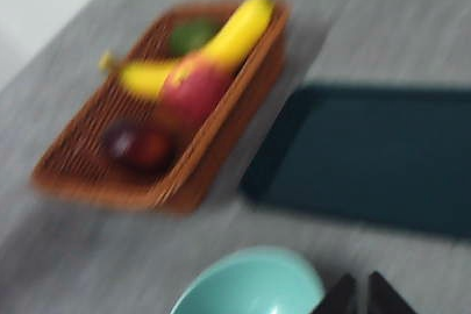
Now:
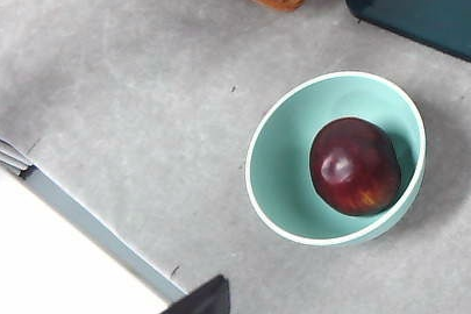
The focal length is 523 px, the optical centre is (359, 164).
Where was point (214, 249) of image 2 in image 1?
out of view
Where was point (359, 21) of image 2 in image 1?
[257, 207]
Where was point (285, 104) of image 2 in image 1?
[189, 297]
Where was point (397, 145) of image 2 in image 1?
hidden
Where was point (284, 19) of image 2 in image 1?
[186, 218]
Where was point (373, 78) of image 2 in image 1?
[273, 256]
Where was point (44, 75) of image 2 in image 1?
out of view
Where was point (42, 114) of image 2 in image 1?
out of view
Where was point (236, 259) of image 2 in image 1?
out of view
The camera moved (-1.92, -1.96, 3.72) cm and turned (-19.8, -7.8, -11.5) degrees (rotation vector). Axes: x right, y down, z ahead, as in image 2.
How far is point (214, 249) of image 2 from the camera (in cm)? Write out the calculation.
In image 1: out of view, so can't triangulate
Depth by eye ~ 39.4 cm
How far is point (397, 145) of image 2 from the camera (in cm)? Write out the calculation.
In image 1: hidden, so can't triangulate
Depth by eye ~ 37.0 cm
